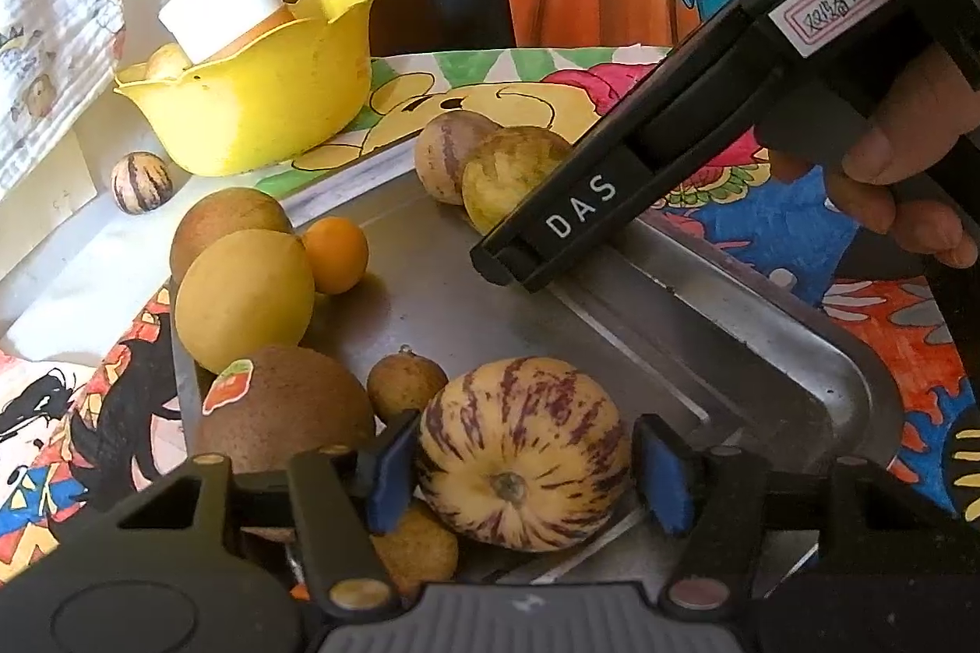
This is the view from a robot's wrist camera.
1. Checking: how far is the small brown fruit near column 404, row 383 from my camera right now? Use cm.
17.6
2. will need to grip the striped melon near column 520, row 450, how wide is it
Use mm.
48
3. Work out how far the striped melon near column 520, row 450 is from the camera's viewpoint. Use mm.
121
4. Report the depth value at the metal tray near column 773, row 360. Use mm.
183
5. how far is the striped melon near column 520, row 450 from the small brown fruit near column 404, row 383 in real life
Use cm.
6.6
